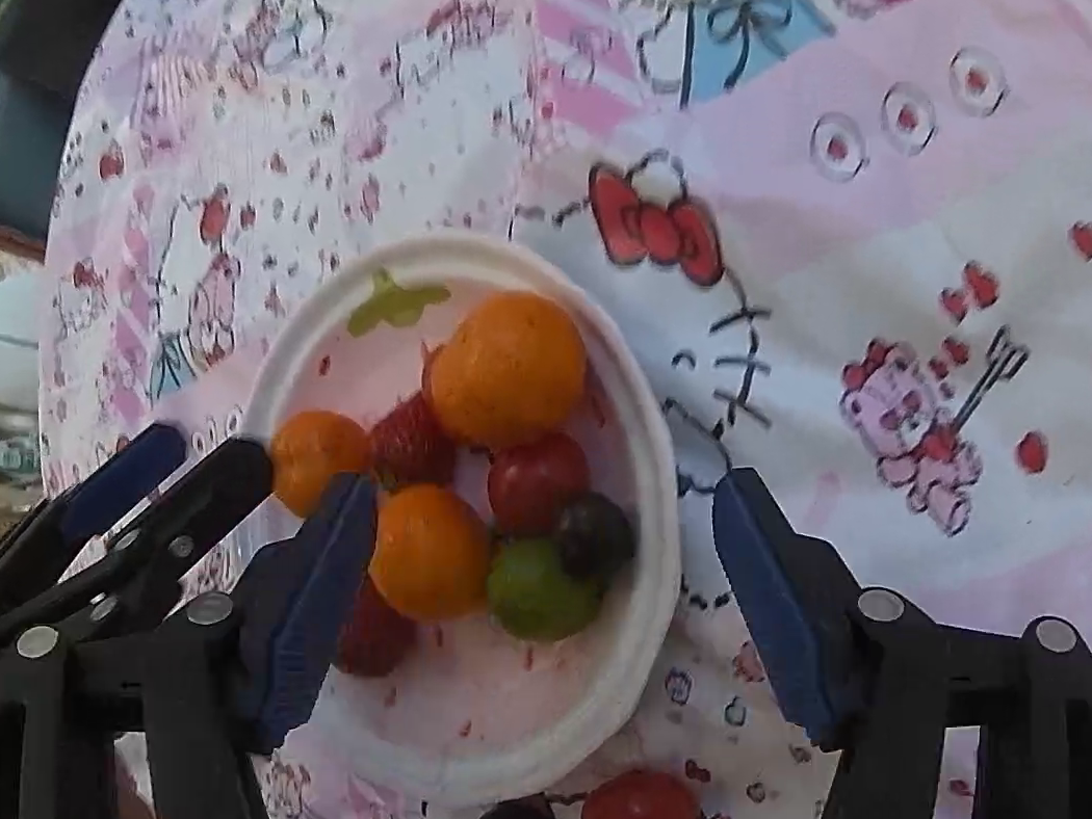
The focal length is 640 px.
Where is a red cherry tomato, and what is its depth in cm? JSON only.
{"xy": [531, 481], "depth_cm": 17.9}
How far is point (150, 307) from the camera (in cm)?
34.8
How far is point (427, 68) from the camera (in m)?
0.264
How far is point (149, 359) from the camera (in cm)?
32.9
